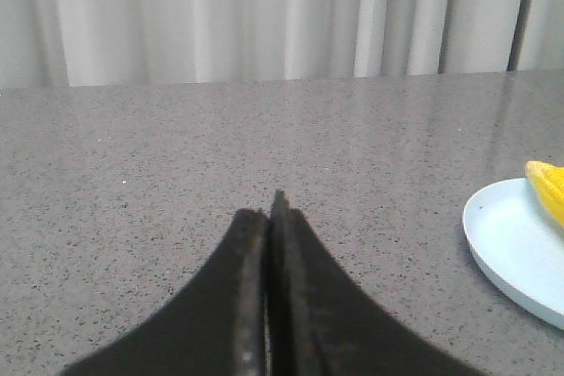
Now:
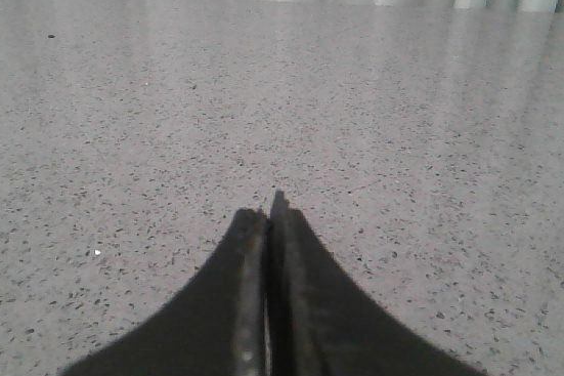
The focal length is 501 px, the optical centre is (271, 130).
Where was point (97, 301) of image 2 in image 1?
out of view
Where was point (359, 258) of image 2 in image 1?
hidden
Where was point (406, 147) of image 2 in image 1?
hidden
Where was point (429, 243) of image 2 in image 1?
hidden
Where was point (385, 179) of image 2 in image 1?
hidden
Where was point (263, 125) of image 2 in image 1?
[188, 243]
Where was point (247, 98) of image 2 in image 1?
[173, 213]
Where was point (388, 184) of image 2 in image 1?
hidden
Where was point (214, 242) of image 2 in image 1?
out of view
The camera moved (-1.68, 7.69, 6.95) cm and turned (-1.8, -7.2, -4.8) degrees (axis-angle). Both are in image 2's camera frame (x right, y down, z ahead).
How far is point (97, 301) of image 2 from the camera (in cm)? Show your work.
In image 1: out of view, so can't triangulate
Depth ~ 19.4 cm
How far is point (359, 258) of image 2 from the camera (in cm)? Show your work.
In image 1: hidden, so can't triangulate
Depth ~ 22.2 cm
